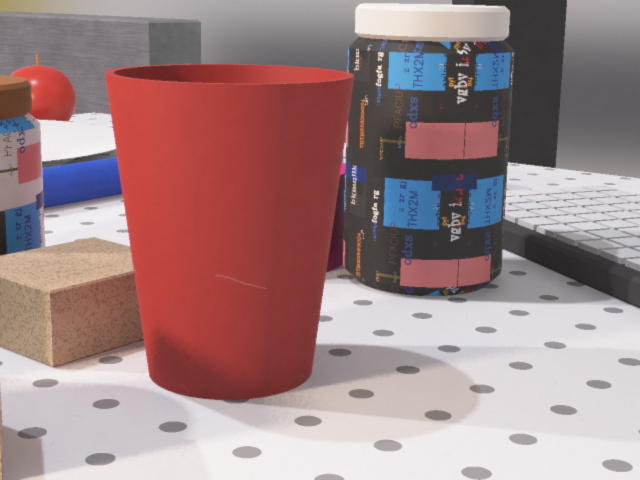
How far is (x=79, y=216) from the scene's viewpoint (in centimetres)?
65.9

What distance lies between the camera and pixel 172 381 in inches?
14.84

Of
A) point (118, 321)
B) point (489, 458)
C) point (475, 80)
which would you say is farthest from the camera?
point (475, 80)

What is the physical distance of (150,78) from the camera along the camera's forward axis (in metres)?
0.401

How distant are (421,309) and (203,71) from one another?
148 mm

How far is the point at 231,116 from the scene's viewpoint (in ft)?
1.110

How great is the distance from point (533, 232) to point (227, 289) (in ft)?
0.858

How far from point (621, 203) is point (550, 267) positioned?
0.119 m

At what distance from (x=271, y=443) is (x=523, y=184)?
498 millimetres

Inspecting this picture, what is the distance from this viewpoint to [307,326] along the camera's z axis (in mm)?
381

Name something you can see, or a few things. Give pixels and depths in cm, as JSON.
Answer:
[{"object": "box", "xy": [68, 301], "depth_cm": 40.0}, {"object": "cup", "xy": [229, 217], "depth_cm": 35.0}]

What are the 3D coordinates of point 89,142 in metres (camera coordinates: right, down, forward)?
(-0.190, -0.080, 0.886)

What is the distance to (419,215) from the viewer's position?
1.602ft

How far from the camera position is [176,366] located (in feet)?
1.225

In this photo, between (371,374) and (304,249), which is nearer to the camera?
(304,249)

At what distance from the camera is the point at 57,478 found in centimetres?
31.2

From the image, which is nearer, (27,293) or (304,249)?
(304,249)

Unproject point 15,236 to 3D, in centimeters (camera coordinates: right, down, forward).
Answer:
(-13.3, -0.2, 47.1)
